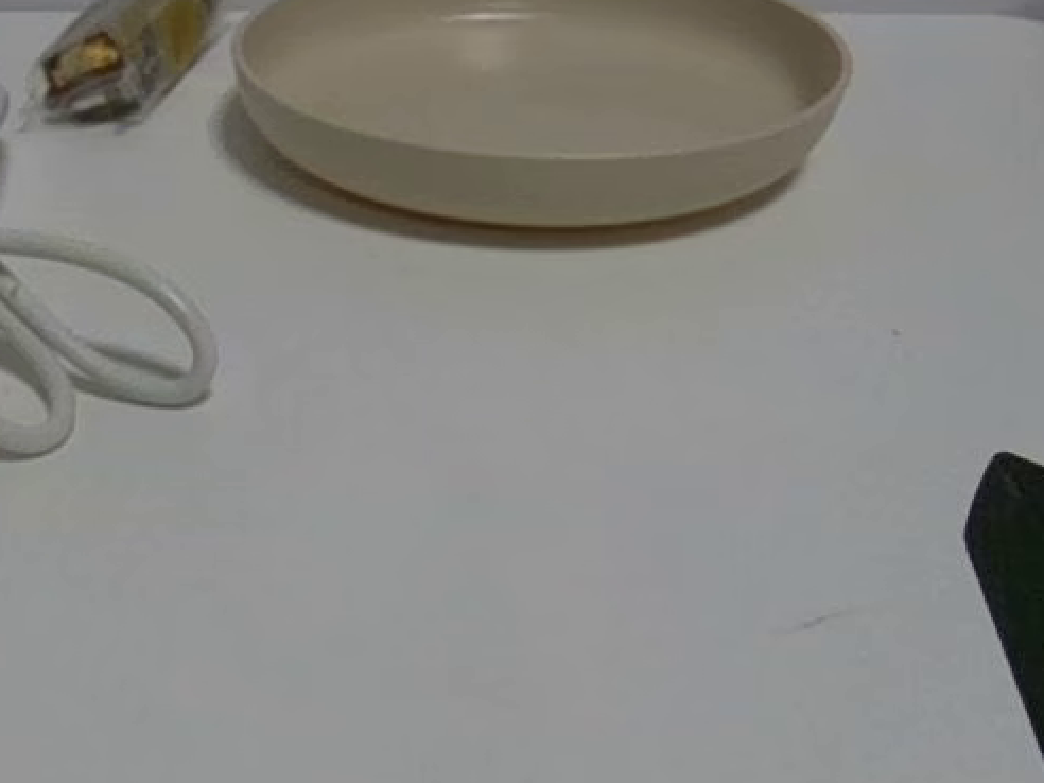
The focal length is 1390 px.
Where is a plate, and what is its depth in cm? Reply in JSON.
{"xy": [514, 90], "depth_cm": 52.7}
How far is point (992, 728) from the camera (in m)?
0.271
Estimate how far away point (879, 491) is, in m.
0.333
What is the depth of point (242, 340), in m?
0.387
